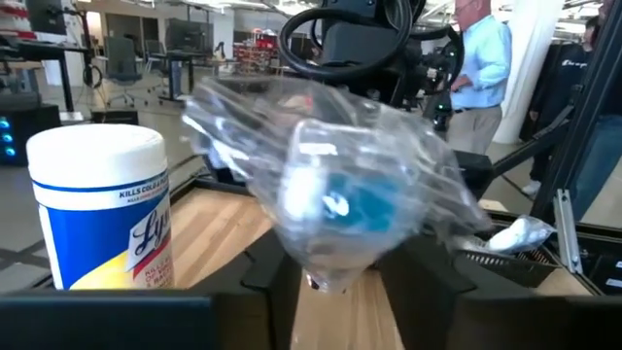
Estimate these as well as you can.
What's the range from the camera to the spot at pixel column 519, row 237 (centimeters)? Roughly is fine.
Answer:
about 48cm
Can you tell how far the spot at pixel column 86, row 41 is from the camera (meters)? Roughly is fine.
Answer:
about 4.13m
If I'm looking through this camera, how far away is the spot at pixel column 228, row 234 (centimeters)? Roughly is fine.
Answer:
about 54cm
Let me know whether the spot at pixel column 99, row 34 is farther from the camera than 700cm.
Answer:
no
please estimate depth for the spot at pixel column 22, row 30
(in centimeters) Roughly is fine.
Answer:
about 353cm
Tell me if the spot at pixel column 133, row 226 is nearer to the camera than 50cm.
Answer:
yes
